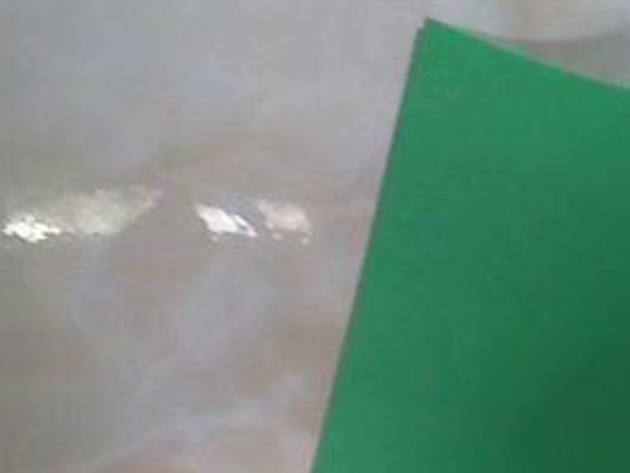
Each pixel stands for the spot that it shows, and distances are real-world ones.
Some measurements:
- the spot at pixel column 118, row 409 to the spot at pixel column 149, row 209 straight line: 24 millimeters.
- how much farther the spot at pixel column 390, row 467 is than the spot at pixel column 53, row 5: 23 millimeters.
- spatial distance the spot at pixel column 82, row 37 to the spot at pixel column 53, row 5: 4 millimeters.
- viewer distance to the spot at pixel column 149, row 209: 113 millimeters.
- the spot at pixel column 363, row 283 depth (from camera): 131 millimeters.
